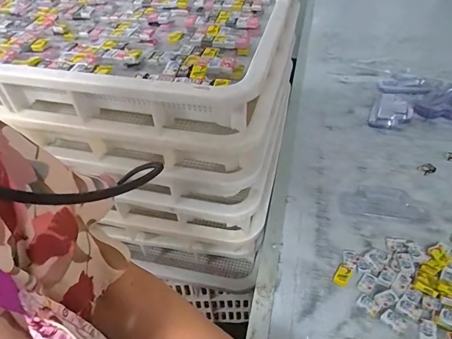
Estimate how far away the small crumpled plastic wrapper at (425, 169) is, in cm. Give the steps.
Edge pixels: (416, 167), (436, 169)
True span ≈ 3.4 cm
Apparent span = sqrt((436 - 416)^2 + (169 - 167)^2) = 20 px
Focal length ≈ 350 px
Depth = focal length * true span / apparent span = 350 * 3.4 / 20 = 59.5 cm
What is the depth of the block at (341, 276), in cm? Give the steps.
Edge pixels: (346, 266), (337, 284)
True span ≈ 2.7 cm
Apparent span = sqrt((346 - 337)^2 + (284 - 266)^2) = 20 px
Depth = focal length * true span / apparent span = 350 * 2.7 / 20 = 47.3 cm
